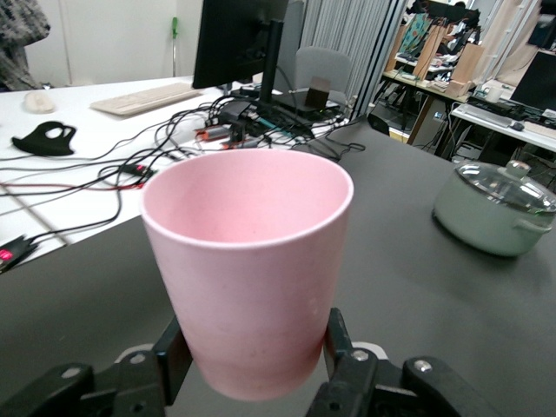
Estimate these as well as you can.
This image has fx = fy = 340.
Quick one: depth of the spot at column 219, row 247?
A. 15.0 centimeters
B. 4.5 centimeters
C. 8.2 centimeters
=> C
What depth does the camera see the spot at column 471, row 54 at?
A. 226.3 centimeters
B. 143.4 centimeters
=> A
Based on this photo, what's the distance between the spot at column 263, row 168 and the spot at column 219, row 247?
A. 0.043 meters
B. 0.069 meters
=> B
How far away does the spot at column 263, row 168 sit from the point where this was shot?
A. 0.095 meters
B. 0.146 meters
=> B
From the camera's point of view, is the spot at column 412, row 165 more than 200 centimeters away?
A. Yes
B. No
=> B
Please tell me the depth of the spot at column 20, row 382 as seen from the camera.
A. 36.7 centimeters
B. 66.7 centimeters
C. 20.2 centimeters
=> A
